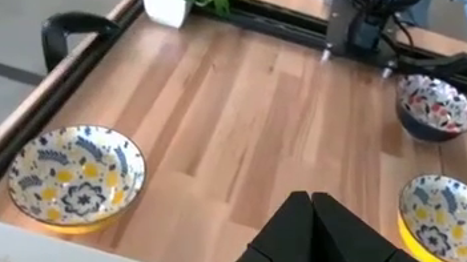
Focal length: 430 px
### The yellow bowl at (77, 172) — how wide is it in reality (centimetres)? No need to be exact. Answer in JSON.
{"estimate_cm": 11}

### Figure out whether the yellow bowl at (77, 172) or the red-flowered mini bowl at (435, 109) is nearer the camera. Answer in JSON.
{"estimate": "yellow bowl"}

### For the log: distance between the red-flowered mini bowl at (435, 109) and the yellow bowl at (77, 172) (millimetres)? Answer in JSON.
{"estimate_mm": 500}

